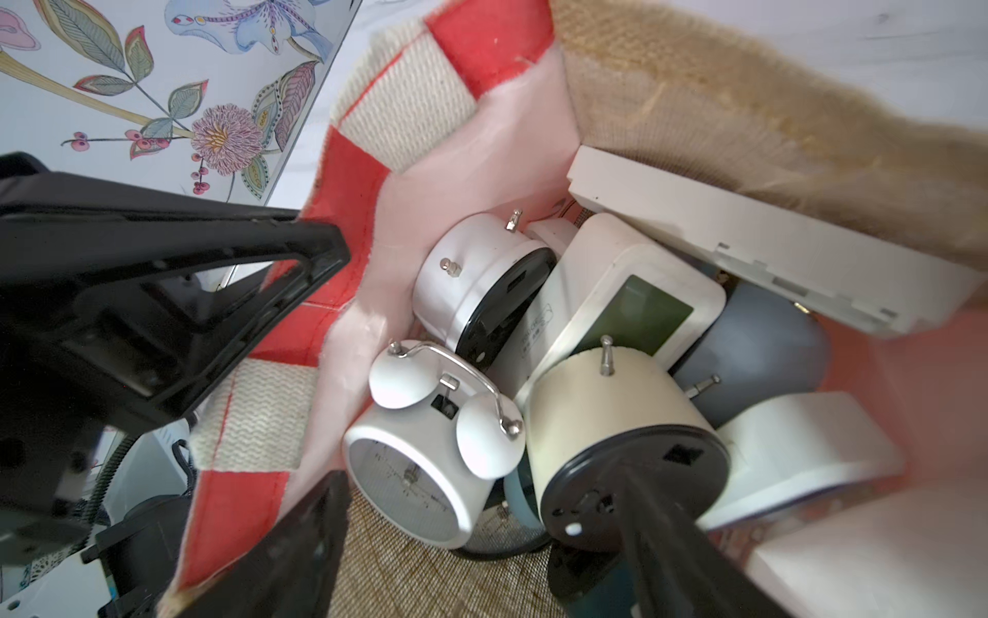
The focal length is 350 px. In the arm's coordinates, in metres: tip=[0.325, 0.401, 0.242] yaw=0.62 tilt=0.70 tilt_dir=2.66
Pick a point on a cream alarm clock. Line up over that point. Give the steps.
Cream alarm clock: pixel (603, 417)
Spot straight below the gripper: (523, 452)
Gap right in the image ≈ 0.031 m
Gap up in the image ≈ 0.014 m
Image right, in the arm's axes = (cos(yaw), sin(yaw)) = (cos(0.62), sin(0.62)) = (0.814, 0.581)
Image up, in the arm's axes = (-sin(yaw), cos(yaw)) = (-0.581, 0.814)
Move = gap right · image right + gap up · image up = 0.031 · (0.814, 0.581) + 0.014 · (-0.581, 0.814) = (0.017, 0.029) m
New position = tip + move = (0.325, 0.401) + (0.017, 0.029) = (0.342, 0.430) m
Length of the move = √(0.017² + 0.029²) = 0.034 m
Already lined up (within 0.02 m)? 0.034 ≥ 0.02, so no
